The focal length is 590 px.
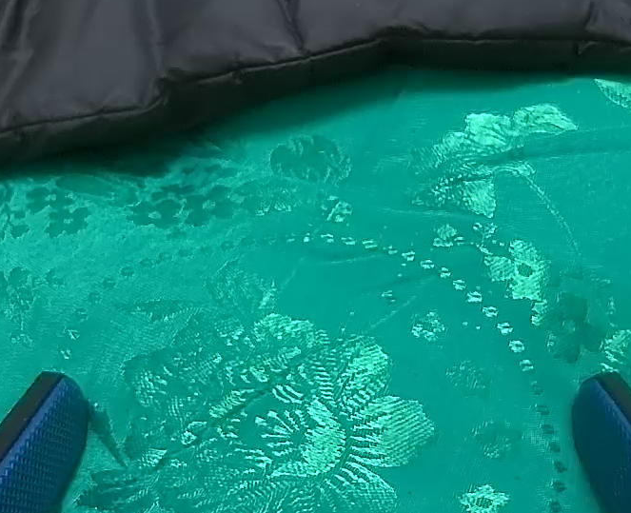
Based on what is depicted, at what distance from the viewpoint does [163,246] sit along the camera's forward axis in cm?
14.3

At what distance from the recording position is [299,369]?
119mm

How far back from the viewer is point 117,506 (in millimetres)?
102

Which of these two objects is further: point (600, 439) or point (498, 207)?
point (498, 207)

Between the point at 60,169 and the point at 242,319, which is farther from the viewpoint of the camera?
the point at 60,169

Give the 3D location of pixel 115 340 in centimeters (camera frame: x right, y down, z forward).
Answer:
(-4.5, 1.9, 12.7)

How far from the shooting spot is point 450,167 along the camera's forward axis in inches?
5.93

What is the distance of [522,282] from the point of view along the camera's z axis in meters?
0.13

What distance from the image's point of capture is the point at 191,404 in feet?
0.38

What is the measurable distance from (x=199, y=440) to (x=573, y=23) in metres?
0.15

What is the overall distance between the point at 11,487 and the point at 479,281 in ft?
0.34

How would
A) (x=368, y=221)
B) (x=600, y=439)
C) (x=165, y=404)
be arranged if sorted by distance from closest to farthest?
1. (x=600, y=439)
2. (x=165, y=404)
3. (x=368, y=221)

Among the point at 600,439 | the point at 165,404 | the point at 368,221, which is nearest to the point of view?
the point at 600,439

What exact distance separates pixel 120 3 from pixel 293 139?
0.264 ft

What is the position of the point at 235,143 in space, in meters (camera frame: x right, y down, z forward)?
(-0.023, -0.032, 0.164)

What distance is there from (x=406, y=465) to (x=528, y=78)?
0.414 ft

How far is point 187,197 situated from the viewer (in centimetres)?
15.3

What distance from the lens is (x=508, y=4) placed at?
0.16 meters

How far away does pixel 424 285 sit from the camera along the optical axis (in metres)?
0.13

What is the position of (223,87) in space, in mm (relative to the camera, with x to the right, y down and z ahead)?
(-26, -46, 155)

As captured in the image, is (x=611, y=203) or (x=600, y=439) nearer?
(x=600, y=439)

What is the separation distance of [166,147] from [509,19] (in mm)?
109

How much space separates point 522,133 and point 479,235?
40mm
